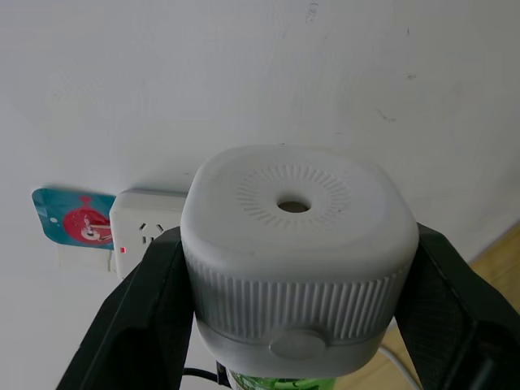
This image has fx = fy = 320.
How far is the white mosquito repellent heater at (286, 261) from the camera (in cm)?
7.0
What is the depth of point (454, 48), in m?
0.194
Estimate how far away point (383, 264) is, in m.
0.065
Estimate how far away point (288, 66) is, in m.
0.203
